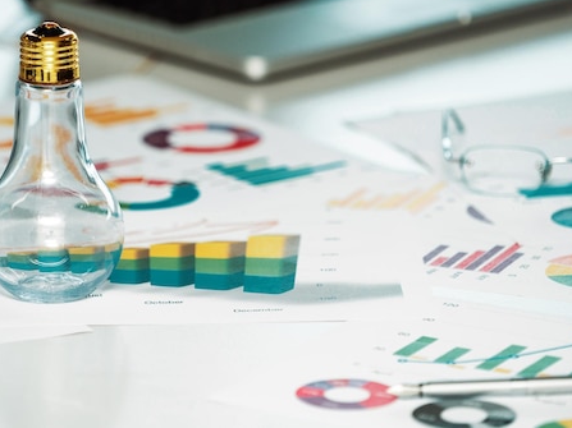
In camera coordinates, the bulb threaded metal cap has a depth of 0.88 m.
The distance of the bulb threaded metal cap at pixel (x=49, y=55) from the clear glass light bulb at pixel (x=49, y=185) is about 0.06 m.
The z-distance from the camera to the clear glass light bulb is 0.91 m.
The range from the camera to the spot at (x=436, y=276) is 0.94 m.
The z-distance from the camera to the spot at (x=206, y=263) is 0.94 m.
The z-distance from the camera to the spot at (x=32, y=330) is 0.89 m.
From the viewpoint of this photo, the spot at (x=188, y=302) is 0.92 m away.
